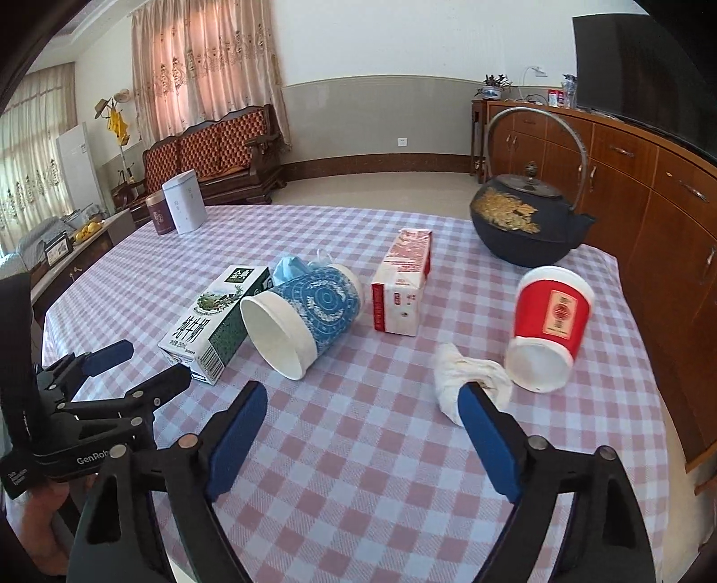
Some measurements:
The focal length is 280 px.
Split the photo with one vertical cut so the blue paper cup at 297,318 and the red paper cup at 554,300 land in different parts: is the blue paper cup at 297,318 in the right or left part?

Left

To stop the blue paper cup at 297,318 from being pushed sideways into the red paper cup at 554,300, which side of the blue paper cup at 297,318 should a stopper go on, left or right, as the camera sees it?

Right

